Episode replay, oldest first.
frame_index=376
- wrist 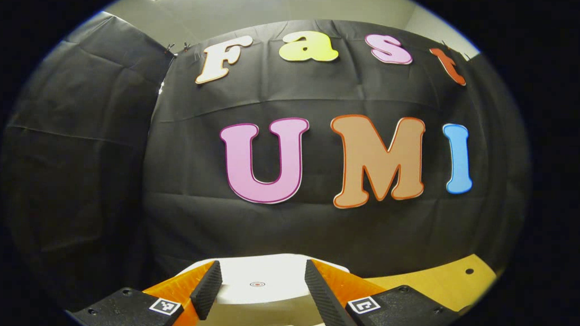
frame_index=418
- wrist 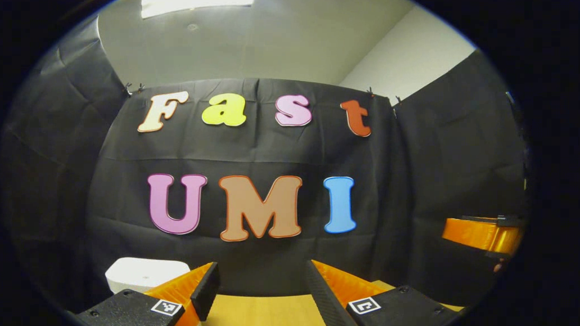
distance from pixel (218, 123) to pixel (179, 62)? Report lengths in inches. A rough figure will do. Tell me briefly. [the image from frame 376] Best guess: 24 inches.
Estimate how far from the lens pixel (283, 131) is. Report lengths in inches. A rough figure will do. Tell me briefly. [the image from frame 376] About 21 inches.
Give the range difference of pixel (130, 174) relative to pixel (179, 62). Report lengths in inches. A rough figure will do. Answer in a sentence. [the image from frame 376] Depth difference is -7 inches.
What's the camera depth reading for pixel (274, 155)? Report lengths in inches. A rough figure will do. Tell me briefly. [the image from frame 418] 30 inches or so.
